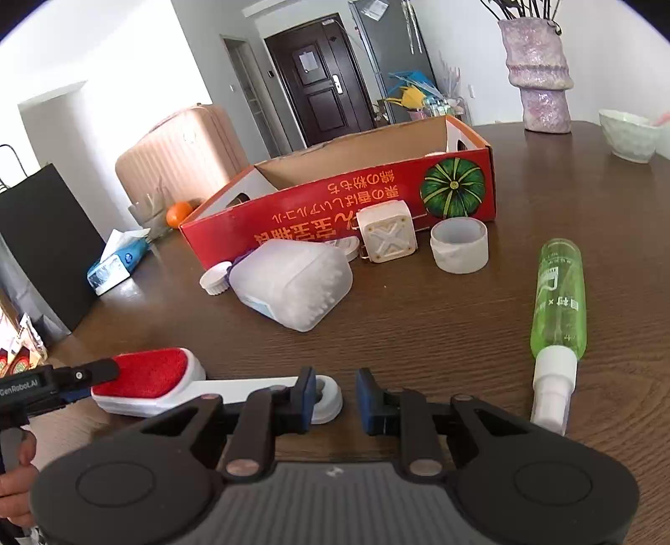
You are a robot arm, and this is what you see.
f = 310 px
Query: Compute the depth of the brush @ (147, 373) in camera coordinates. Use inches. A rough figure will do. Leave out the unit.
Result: 8
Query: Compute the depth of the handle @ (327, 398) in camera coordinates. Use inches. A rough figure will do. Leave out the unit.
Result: 6
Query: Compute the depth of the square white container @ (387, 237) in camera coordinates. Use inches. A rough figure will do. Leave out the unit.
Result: 10
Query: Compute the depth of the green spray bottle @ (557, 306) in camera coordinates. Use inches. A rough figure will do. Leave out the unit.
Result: 5
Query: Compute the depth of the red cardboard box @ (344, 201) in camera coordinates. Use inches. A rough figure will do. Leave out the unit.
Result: 11
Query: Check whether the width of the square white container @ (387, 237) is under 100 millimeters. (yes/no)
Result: yes
